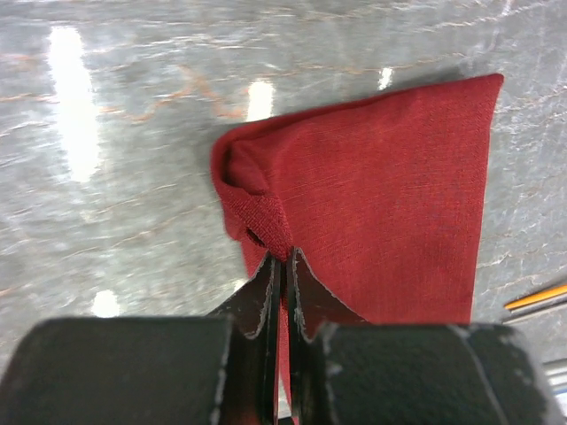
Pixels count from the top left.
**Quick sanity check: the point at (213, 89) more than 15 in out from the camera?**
No

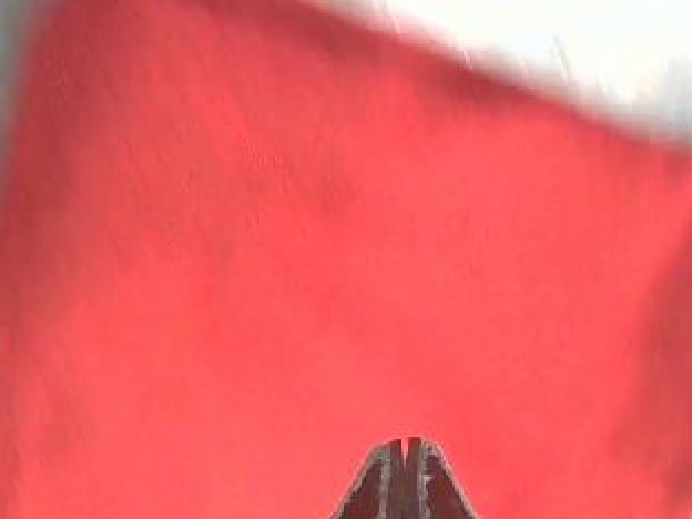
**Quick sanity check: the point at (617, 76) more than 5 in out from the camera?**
Yes

